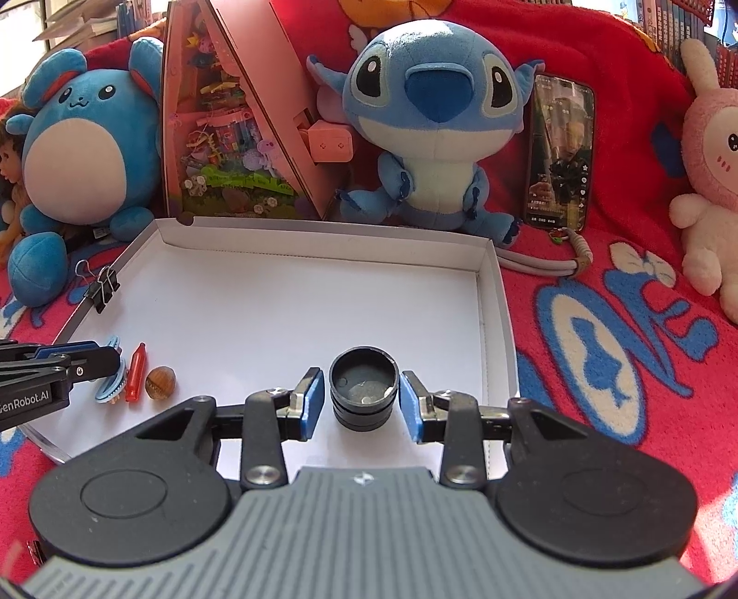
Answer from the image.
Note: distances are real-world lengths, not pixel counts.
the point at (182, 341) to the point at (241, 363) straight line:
5.2 centimetres.
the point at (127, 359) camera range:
20.3 centimetres.
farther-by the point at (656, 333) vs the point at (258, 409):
12.5 centimetres.
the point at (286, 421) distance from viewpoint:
9.4 centimetres.
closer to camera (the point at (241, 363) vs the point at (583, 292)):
The point at (241, 363).
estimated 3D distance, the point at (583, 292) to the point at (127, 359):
35.9 centimetres.
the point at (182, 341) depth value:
21.7 centimetres.
